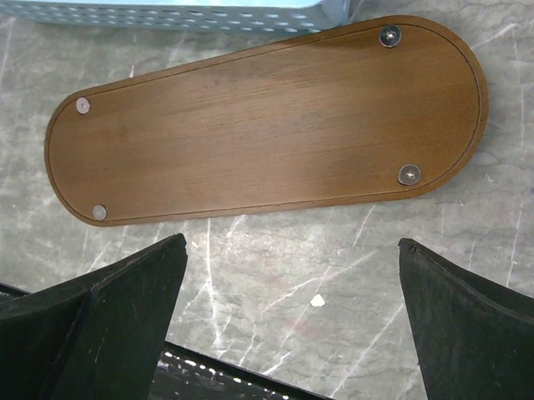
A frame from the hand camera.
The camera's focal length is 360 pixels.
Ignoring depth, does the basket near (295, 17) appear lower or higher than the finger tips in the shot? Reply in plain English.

In the shot, the basket near (295, 17) appears higher than the finger tips.

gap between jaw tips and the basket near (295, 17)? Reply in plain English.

The fingertips are 11.2 cm from the basket.

